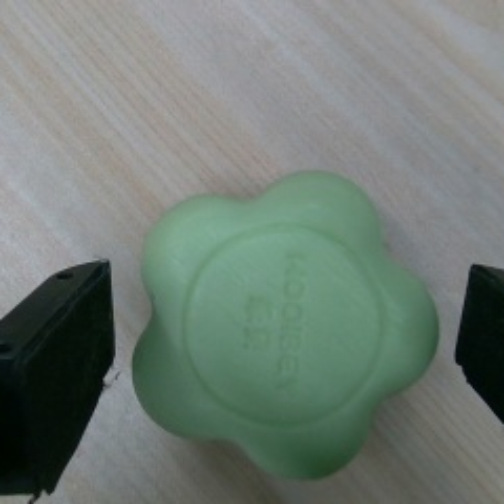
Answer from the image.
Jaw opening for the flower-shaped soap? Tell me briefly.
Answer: 2.3 inches or so.
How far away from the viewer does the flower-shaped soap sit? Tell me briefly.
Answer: 3.6 inches from the camera.
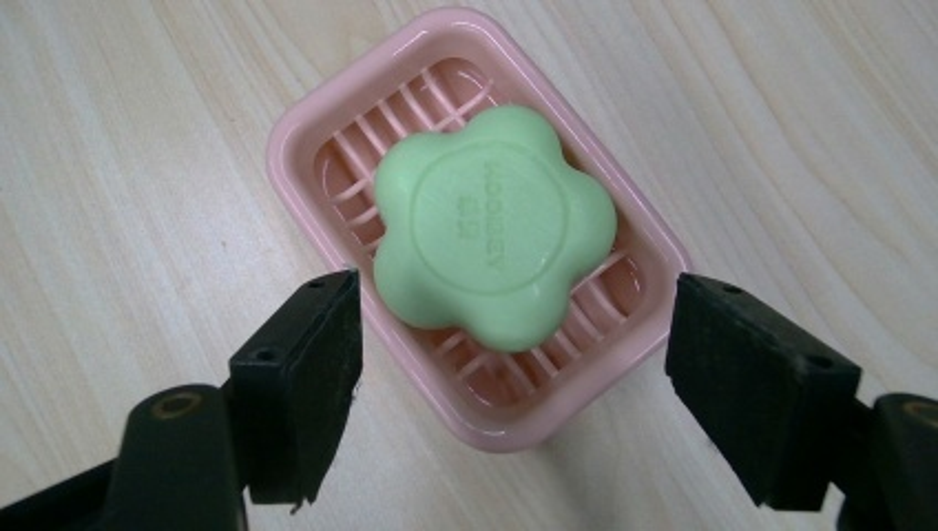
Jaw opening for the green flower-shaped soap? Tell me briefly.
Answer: 2.3 inches or so.
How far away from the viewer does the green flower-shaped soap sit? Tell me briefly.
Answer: 4.7 inches from the camera.
